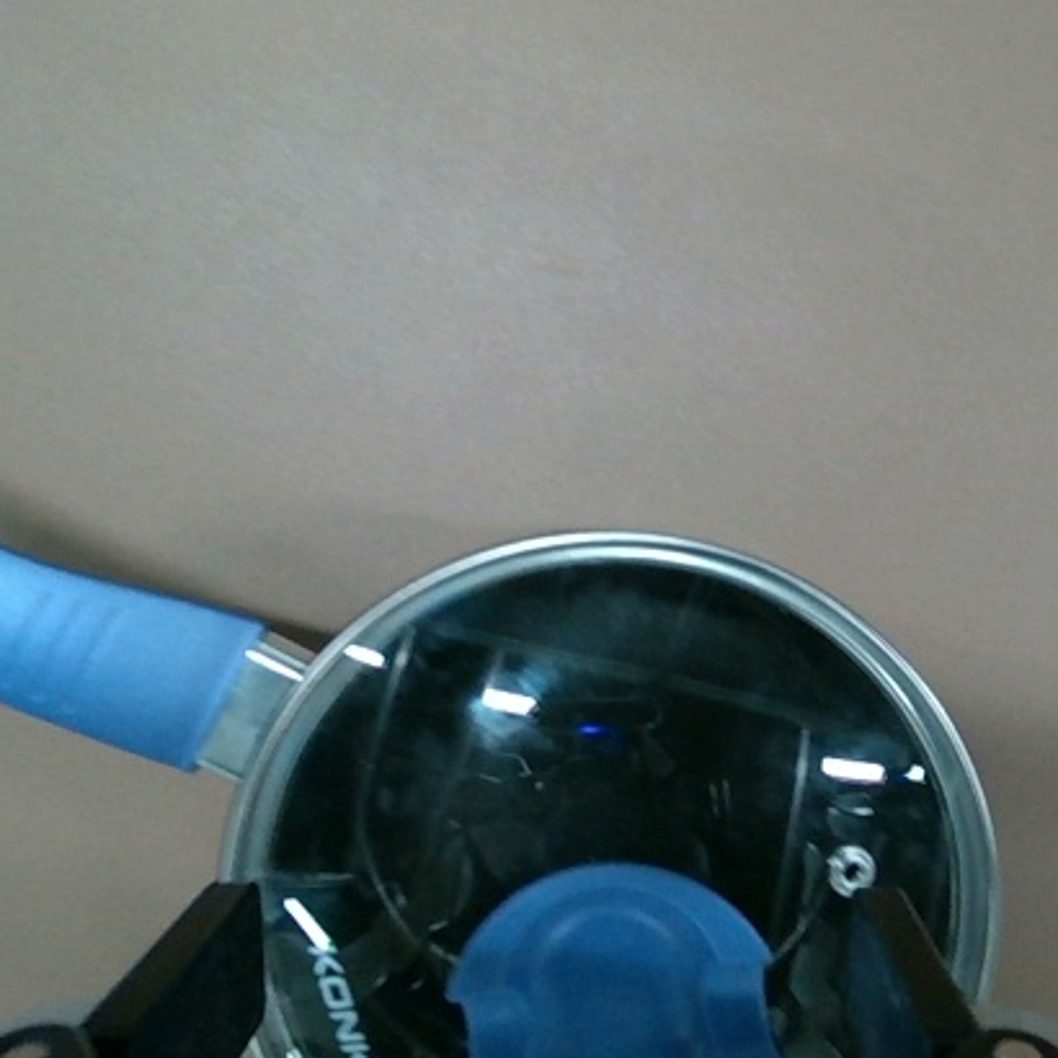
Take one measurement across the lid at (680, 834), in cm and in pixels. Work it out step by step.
Actual size ~ 16.6 cm
Endpoints: (233, 834), (989, 834)
Size in pixels = 989 - 233 = 756 px
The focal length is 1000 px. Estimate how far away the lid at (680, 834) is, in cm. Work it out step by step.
Depth = focal length * actual size / size in pixels = 1000 * 16.6 / 756 = 22.0 cm
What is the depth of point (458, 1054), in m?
0.216
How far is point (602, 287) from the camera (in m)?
0.299
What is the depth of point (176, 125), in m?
0.292
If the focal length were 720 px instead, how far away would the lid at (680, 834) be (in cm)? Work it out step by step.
Depth = focal length * actual size / size in pixels = 720 * 16.6 / 756 = 15.8 cm
